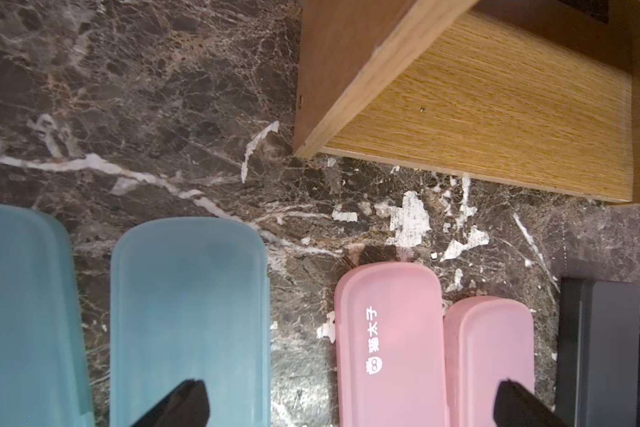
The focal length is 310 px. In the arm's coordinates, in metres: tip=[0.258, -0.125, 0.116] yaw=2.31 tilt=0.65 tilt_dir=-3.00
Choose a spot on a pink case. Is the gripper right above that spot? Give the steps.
Pink case: pixel (388, 297)
Where the gripper would land: (282, 318)
Gap right in the picture ≈ 0.064 m
Gap up in the picture ≈ 0.012 m
Picture right, in the arm's axes = (cos(yaw), sin(yaw)) = (cos(2.31), sin(2.31)) = (-0.674, 0.739)
Picture up, in the arm's axes = (-sin(yaw), cos(yaw)) = (-0.739, -0.674)
Move = gap right × picture right + gap up × picture up = 0.064 × (-0.674, 0.739) + 0.012 × (-0.739, -0.674) = (-0.052, 0.039) m
Goal = tip + move = (0.258, -0.125) + (-0.052, 0.039) = (0.206, -0.086) m
Length of the move = √((-0.052)² + 0.039²) = 0.065 m
Lined up (within 0.02 m)? 0.065 ≥ 0.02, so no
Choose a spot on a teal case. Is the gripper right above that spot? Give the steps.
Teal case: pixel (189, 266)
Where the gripper would land: (282, 318)
Gap right in the picture ≈ -0.051 m
Gap up in the picture ≈ 0.033 m
Picture right, in the arm's axes = (cos(yaw), sin(yaw)) = (cos(2.31), sin(2.31)) = (-0.674, 0.739)
Picture up, in the arm's axes = (-sin(yaw), cos(yaw)) = (-0.739, -0.674)
Move = gap right × picture right + gap up × picture up = -0.051 × (-0.674, 0.739) + 0.033 × (-0.739, -0.674) = (0.010, -0.060) m
Goal = tip + move = (0.258, -0.125) + (0.010, -0.060) = (0.268, -0.185) m
Length of the move = √(0.010² + (-0.060)²) = 0.061 m
Lined up (within 0.02 m)? 0.061 ≥ 0.02, so no
